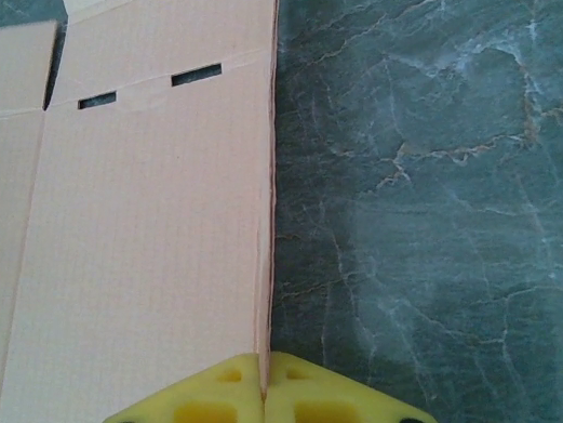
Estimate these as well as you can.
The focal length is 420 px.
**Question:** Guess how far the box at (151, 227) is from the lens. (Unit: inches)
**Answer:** 5.3

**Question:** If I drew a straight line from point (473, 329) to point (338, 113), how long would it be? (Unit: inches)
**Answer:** 2.6

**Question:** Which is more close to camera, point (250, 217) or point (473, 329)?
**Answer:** point (473, 329)

